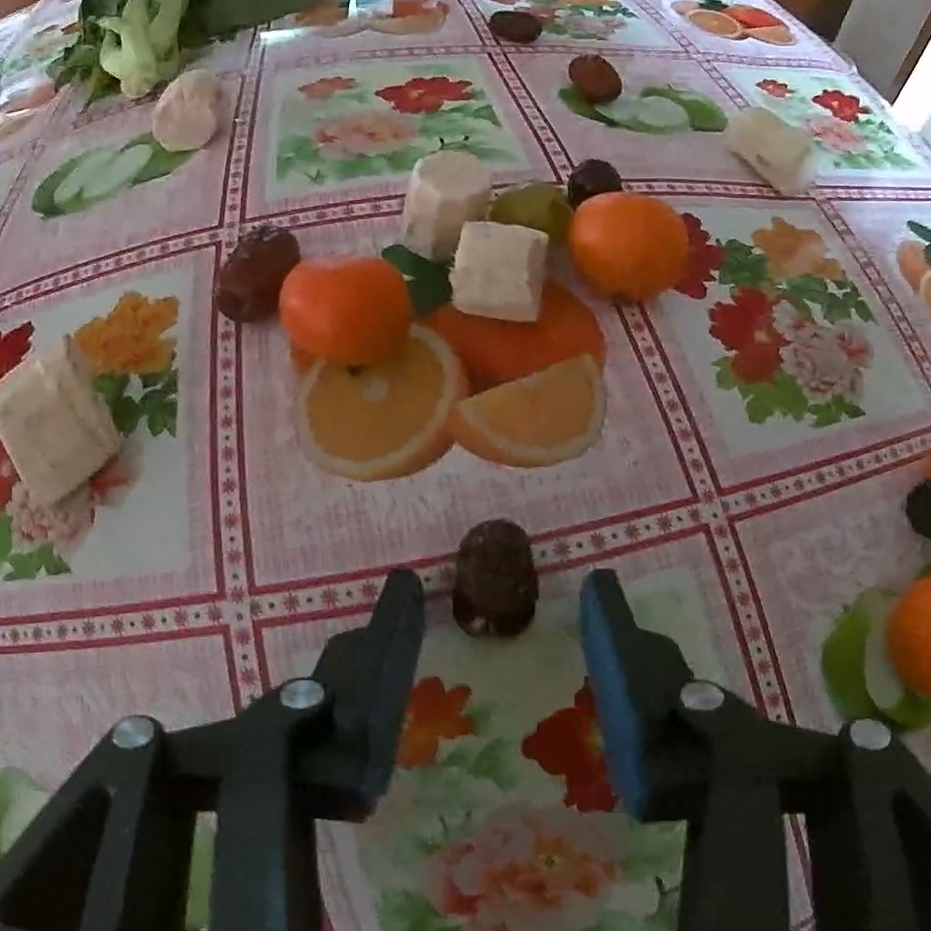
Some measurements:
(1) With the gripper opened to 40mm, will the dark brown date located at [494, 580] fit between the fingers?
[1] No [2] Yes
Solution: 2
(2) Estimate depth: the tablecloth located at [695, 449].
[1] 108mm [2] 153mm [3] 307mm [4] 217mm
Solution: 2
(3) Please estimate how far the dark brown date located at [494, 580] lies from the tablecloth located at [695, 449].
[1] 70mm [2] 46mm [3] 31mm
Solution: 1
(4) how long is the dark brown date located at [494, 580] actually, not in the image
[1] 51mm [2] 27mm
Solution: 2
